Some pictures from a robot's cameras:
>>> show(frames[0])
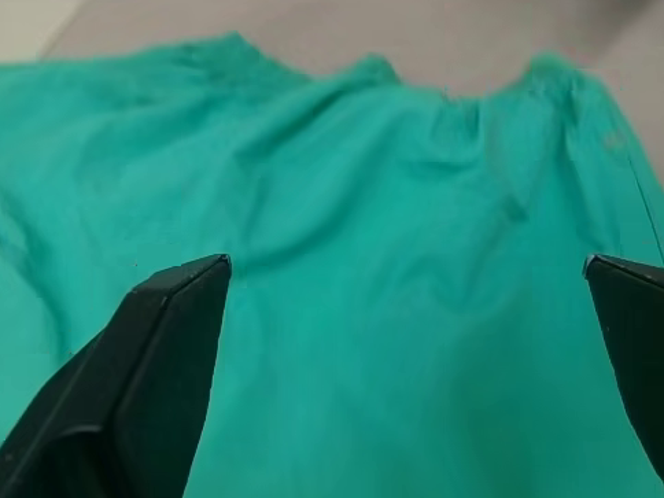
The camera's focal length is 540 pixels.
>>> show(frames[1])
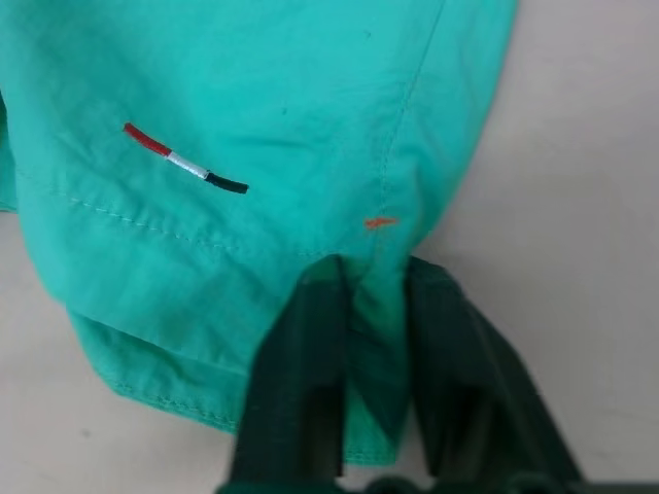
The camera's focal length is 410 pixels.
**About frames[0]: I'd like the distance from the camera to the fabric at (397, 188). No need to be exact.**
approx. 9 inches

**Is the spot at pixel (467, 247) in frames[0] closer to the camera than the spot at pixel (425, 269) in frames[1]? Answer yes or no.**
no

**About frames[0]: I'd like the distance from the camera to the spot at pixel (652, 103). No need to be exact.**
approx. 10 inches

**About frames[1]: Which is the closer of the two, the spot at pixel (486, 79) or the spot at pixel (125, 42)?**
the spot at pixel (486, 79)

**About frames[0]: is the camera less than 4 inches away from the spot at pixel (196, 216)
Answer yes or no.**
no

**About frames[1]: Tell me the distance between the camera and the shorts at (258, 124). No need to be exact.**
approx. 4 inches

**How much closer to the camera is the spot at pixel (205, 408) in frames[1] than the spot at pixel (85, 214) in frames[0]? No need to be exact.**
6 inches

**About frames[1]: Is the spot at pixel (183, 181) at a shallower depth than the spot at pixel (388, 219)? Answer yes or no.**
no

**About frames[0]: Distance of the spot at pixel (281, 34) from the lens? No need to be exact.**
approx. 13 inches

